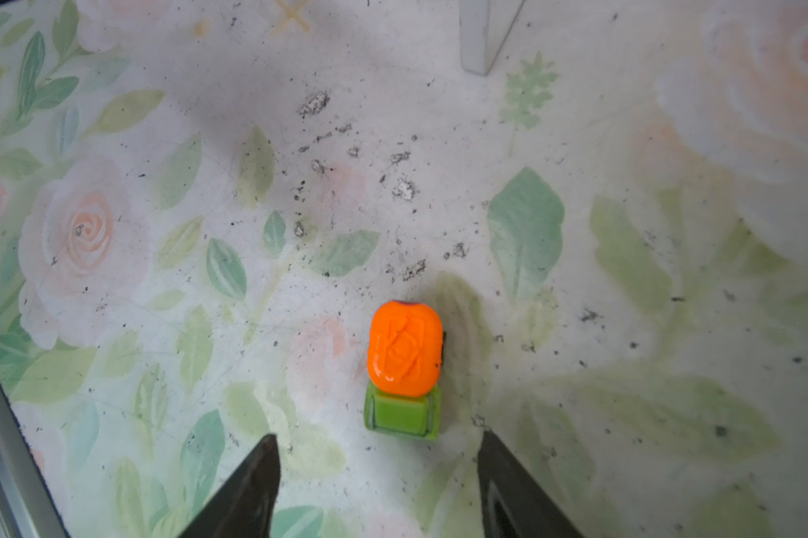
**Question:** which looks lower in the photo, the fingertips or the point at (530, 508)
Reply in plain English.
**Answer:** In the photo, the point at (530, 508) appears lower than the fingertips.

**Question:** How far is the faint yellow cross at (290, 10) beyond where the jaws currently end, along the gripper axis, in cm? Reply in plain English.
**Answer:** About 17.0 centimetres along the axis.

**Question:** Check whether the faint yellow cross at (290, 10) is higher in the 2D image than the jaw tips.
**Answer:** Yes.

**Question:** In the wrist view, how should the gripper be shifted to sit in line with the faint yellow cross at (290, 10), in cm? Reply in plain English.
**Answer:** That's 4.9 centimetres to the left and 13.0 centimetres up.

